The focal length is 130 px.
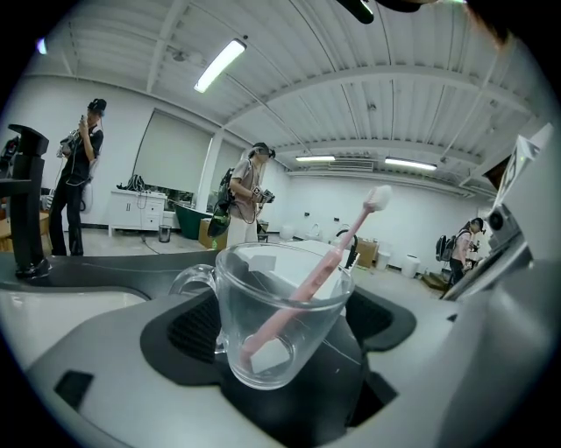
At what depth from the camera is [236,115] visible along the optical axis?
238.4 cm

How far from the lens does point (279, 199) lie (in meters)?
4.990

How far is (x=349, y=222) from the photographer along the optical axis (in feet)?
12.793

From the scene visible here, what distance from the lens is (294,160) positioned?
14.537 ft

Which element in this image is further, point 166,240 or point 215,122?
point 215,122

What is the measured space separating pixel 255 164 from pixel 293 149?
8.630 ft

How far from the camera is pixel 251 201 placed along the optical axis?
1.408 metres

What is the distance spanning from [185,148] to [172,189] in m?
1.020

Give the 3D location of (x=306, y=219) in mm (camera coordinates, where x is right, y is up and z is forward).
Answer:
(866, 125, 4770)

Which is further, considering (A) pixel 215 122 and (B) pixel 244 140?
(B) pixel 244 140

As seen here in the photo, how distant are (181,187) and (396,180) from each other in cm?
556.9

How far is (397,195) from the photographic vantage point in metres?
3.069

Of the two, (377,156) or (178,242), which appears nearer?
(178,242)

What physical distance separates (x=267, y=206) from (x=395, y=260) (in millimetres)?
4411

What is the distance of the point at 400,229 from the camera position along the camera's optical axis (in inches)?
118.93

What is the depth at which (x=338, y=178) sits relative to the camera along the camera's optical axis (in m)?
4.102

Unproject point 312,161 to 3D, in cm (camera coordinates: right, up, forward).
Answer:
(102.0, 209.6, 422.6)
